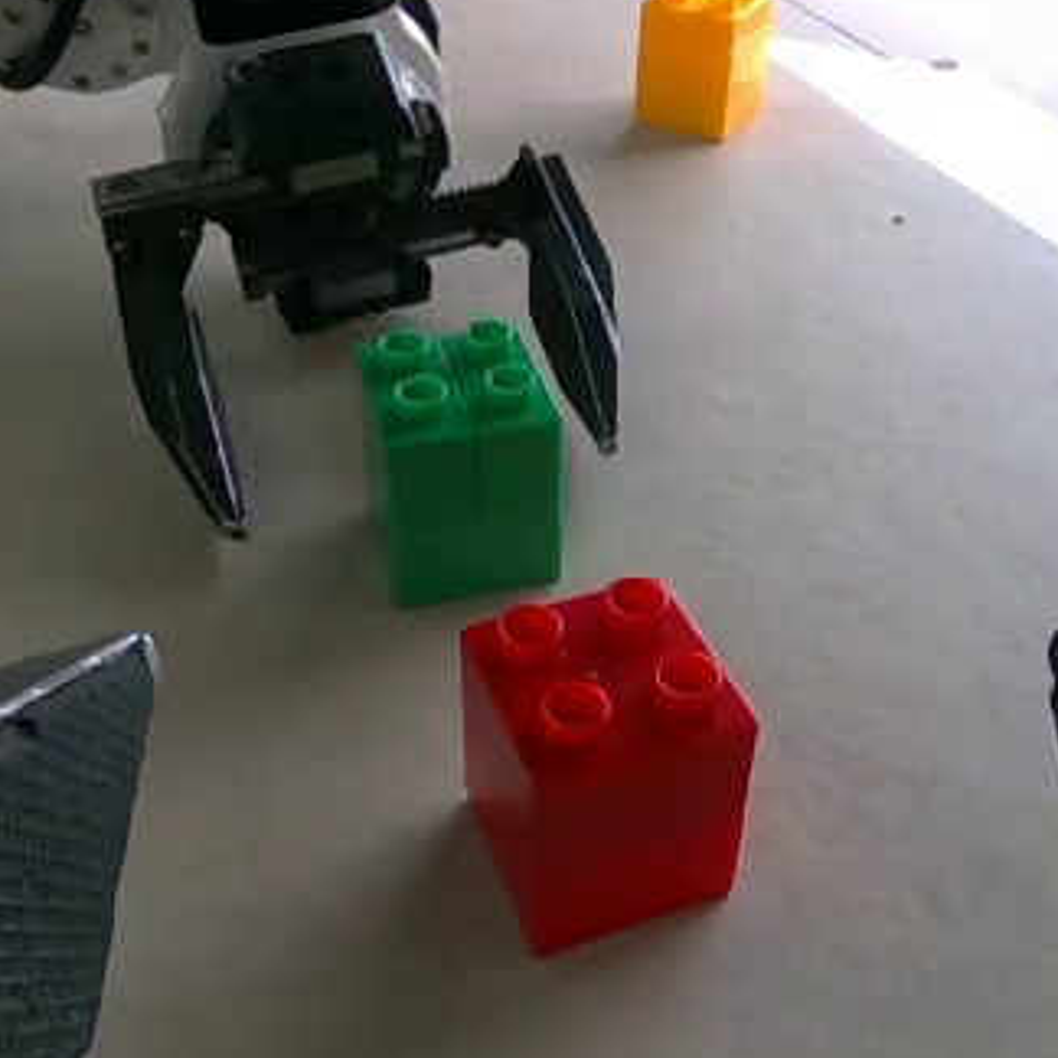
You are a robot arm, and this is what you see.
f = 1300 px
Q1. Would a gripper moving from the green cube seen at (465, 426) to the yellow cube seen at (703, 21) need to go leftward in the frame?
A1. no

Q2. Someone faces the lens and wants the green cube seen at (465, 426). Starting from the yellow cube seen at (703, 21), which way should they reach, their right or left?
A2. right

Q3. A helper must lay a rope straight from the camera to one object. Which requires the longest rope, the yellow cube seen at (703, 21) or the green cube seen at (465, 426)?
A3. the yellow cube

